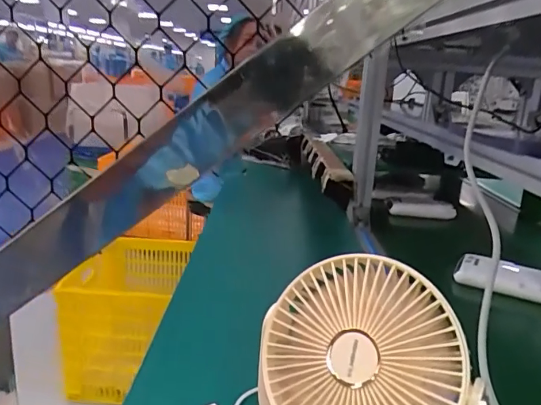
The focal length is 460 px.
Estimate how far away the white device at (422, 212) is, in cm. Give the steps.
Edge pixels: (388, 210), (456, 211)
Actual span ≈ 16.7 cm
Span in pixels = sqrt((456 - 388)^2 + (211 - 210)^2) = 68 px
Distance from the camera = focal length * actual span / span in pixels = 460 * 16.7 / 68 = 113.0 cm
